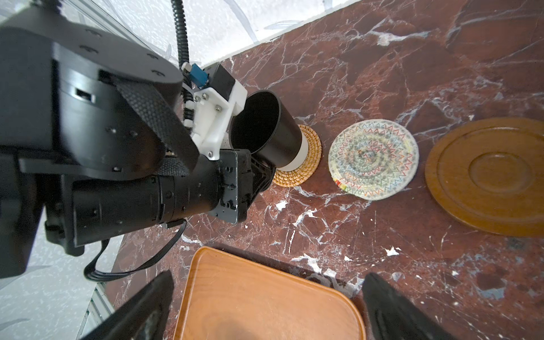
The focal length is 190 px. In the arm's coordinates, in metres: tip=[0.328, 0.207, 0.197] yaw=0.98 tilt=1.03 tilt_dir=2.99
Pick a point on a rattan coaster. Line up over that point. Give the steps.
Rattan coaster: pixel (309, 165)
Spot straight below the gripper: (351, 269)
Offset right in the picture: about -0.036 m
Offset up in the picture: about 0.140 m
Picture right, in the arm's axes = (cos(yaw), sin(yaw)) = (cos(0.98), sin(0.98)) = (0.557, 0.830)
Picture up, in the arm's axes = (-sin(yaw), cos(yaw)) = (-0.830, 0.557)
Move = offset right * picture right + offset up * picture up = -0.036 * (0.557, 0.830) + 0.140 * (-0.830, 0.557) = (-0.136, 0.048) m
Target = tip + move = (0.328, 0.207) + (-0.136, 0.048) = (0.192, 0.255) m
Length of the move = sqrt((-0.136)^2 + 0.048^2) = 0.144 m
Lined up before the move (within 0.02 m)? 0.144 >= 0.02, so no
